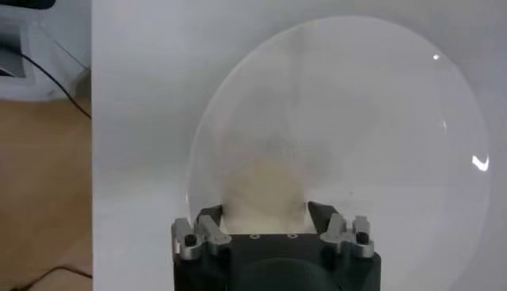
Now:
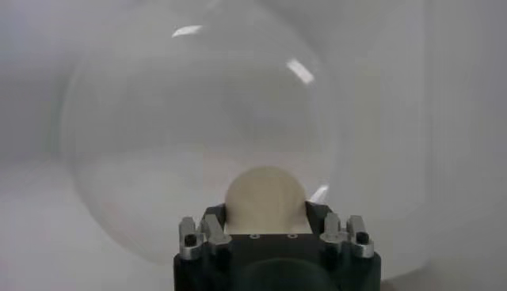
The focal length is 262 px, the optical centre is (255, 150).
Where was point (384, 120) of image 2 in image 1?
out of view
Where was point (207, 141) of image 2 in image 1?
[330, 190]
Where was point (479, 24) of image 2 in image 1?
out of view
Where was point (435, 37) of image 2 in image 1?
out of view
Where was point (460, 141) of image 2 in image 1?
out of view
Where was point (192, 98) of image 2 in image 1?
[323, 139]
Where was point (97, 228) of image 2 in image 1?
hidden
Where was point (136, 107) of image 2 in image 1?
[262, 144]
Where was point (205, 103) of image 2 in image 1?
[336, 145]
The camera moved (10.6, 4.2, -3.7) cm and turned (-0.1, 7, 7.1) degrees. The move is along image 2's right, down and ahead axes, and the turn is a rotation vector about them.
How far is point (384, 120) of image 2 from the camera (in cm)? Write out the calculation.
In image 1: out of view, so can't triangulate
Estimated depth ≈ 39.6 cm
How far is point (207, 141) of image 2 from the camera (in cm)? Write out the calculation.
In image 1: (330, 190)
Lens distortion: small
With the camera's turn undone = (330, 190) rotated by (0.1, -7, -7.1) degrees = (301, 181)
Disparity in x = 301 − 207 = 94 px
Pixels from centre = 301 − 255 = 46 px
Depth = (focal length × move right − pixels from centre × move ahead) / disparity = (262 × 10.6 − 46 × (-3.7)) / 94 = (2777.2 − (-170.2)) / 94 = 2947.4 / 94 = 31.4 cm
